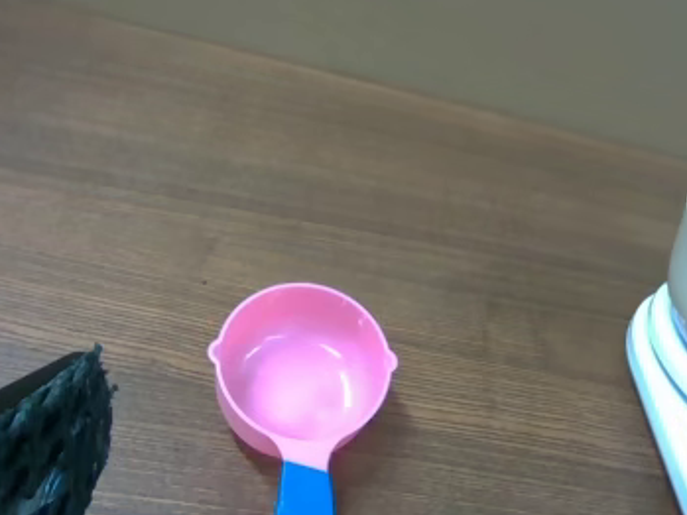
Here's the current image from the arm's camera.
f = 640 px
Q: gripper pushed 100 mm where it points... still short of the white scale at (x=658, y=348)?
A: Yes
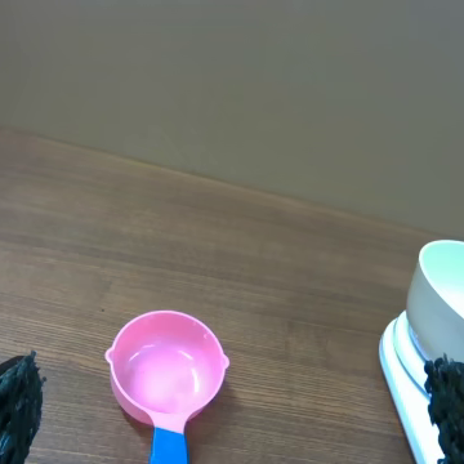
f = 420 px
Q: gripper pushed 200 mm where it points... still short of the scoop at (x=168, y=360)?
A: No
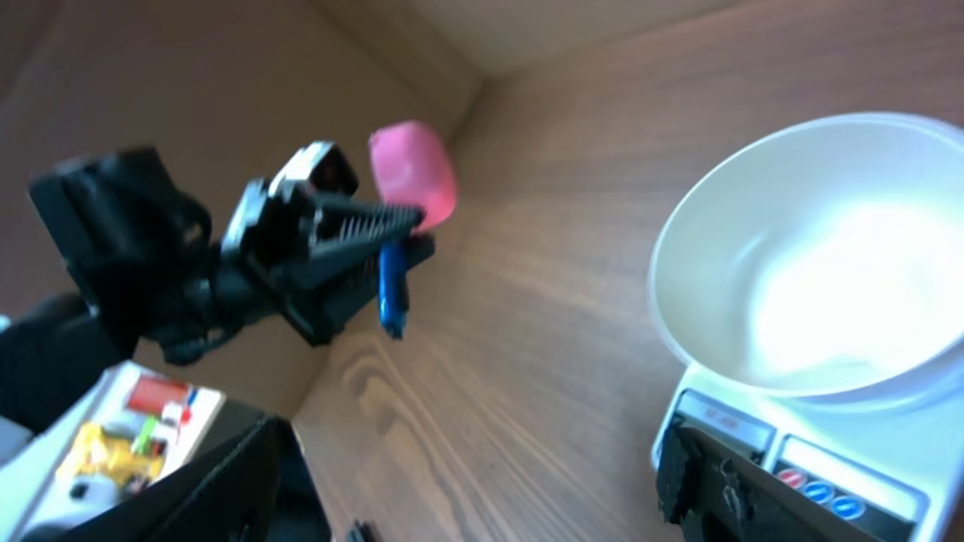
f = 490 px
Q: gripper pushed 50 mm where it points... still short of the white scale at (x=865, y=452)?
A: Yes
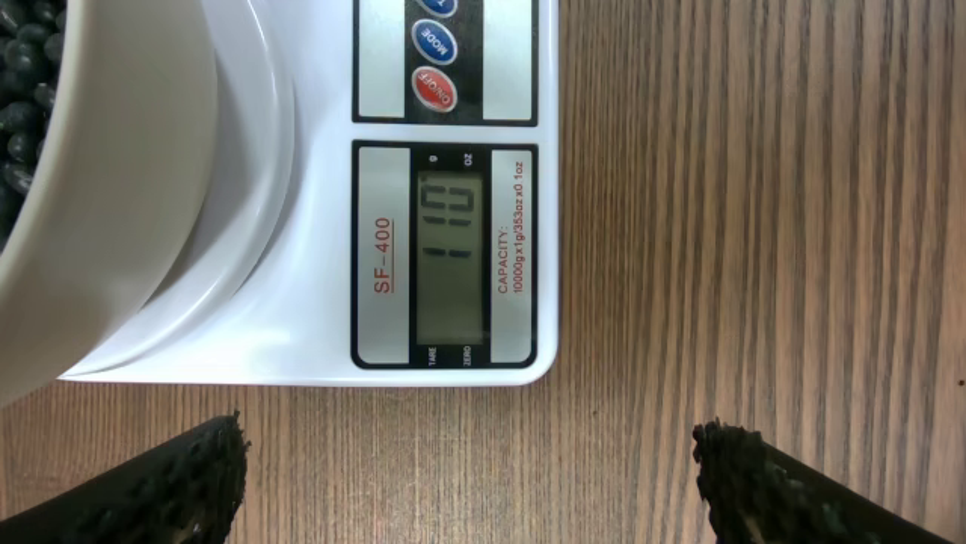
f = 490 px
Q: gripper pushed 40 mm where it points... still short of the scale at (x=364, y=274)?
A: Yes
